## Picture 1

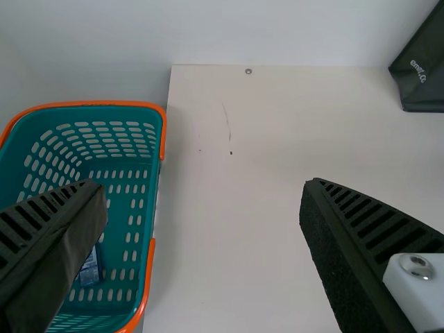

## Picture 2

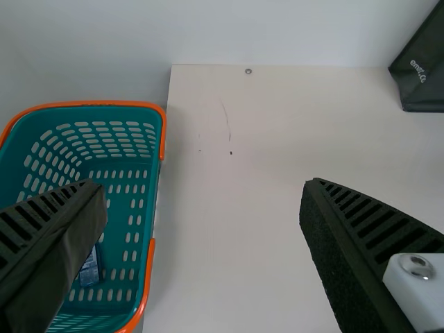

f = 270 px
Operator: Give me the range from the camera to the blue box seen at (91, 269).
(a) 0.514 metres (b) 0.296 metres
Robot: a
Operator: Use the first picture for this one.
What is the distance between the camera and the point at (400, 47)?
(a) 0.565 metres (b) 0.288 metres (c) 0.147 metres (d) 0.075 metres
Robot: a
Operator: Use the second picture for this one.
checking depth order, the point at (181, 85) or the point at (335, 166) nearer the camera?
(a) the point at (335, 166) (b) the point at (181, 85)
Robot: a
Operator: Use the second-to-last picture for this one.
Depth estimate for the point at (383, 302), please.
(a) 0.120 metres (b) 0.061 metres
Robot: b
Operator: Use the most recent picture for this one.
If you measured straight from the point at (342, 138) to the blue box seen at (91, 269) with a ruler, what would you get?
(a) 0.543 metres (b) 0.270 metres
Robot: a
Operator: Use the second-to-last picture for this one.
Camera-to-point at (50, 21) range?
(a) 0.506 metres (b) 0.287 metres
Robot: a
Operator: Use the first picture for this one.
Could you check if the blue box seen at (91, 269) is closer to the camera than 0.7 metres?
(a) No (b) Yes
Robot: b
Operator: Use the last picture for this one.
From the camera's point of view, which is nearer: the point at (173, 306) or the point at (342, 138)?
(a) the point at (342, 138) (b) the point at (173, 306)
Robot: b
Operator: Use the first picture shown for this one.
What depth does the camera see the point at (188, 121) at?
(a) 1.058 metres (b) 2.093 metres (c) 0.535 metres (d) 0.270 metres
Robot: c
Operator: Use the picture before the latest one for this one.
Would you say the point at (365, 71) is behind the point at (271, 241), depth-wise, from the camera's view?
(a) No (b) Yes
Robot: b
